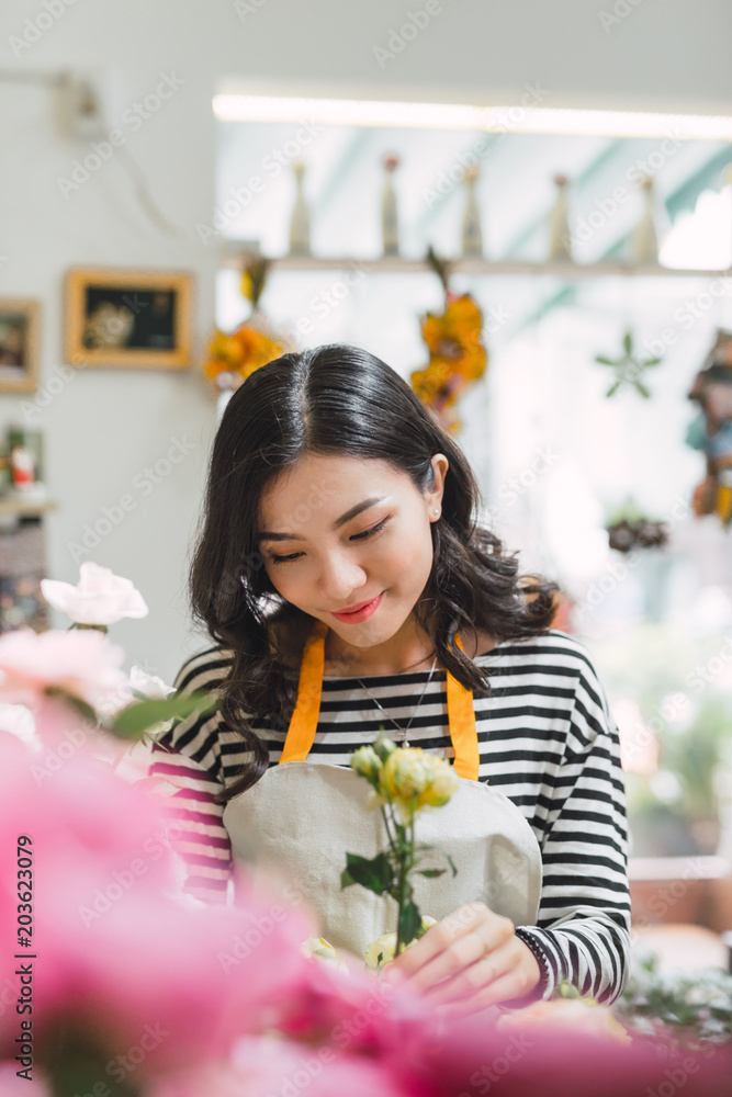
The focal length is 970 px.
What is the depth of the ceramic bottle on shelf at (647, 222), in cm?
272.9
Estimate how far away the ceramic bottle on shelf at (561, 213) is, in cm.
270.7
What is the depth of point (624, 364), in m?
2.66
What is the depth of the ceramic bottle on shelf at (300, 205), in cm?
263.7
